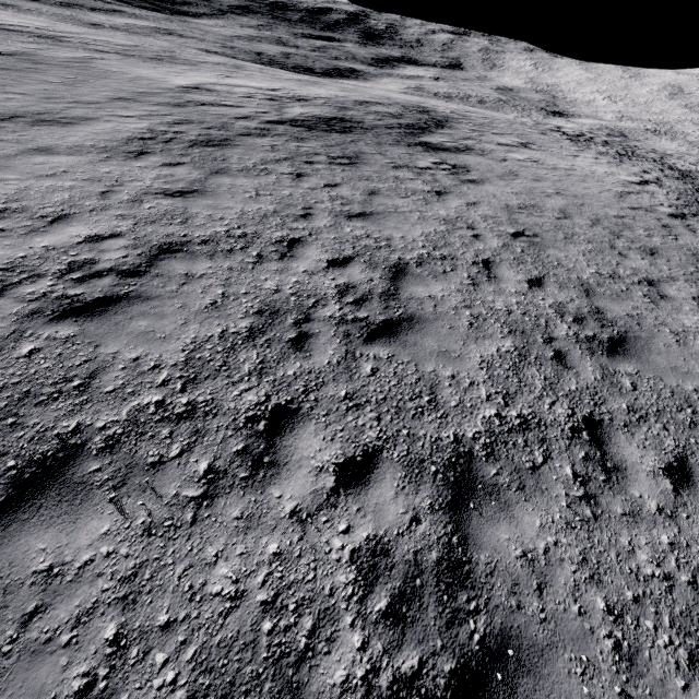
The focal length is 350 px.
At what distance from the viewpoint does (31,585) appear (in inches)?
105

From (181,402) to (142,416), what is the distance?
0.40 metres

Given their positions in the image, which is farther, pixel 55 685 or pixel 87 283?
pixel 87 283

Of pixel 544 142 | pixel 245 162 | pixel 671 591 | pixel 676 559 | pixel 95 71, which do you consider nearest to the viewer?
pixel 671 591

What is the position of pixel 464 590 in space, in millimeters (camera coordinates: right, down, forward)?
(1024, 2140, 3105)

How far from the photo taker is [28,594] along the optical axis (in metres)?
2.63

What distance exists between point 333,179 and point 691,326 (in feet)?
29.6

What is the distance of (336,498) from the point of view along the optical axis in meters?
3.49

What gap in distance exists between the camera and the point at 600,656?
293 cm

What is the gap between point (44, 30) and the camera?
2233 centimetres

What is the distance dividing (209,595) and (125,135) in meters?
12.1

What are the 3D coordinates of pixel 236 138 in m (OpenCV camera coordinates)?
(-3.75, -7.01, 11.59)

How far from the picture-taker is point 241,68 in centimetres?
2514

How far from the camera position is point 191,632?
262cm

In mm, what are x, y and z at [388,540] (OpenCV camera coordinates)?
(365, 1796, 3293)

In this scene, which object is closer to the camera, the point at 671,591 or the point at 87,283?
the point at 671,591

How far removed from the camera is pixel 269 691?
2.47 meters

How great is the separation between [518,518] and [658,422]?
9.86ft

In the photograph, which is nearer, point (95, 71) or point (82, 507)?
point (82, 507)

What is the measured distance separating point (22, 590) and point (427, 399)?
13.6 ft

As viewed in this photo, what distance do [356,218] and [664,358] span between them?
6.53 m

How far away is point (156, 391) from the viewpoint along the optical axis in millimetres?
4004

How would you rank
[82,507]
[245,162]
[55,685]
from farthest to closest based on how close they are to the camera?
[245,162]
[82,507]
[55,685]
